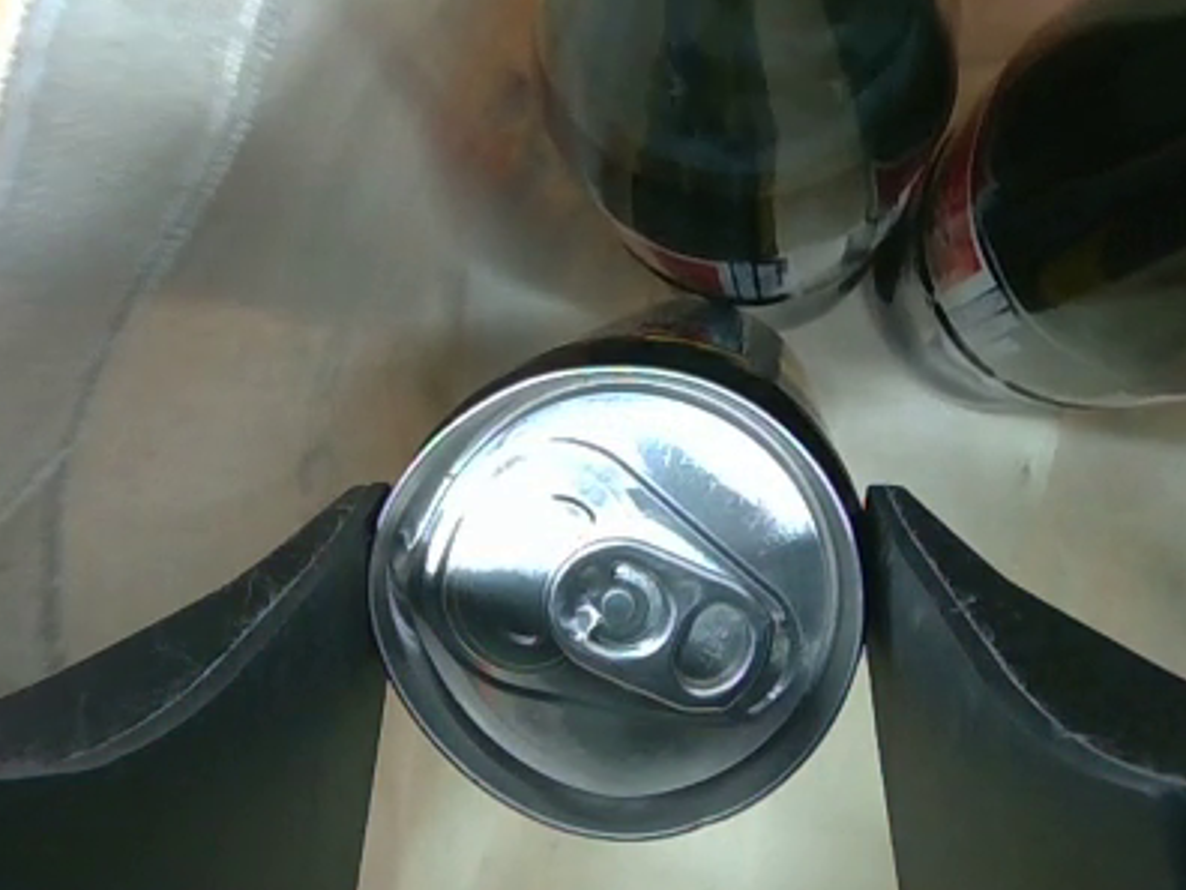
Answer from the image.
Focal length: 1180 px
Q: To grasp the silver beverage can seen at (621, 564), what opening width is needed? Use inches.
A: roughly 2.2 inches
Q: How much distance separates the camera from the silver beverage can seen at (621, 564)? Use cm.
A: About 12.6 centimeters from the camera.
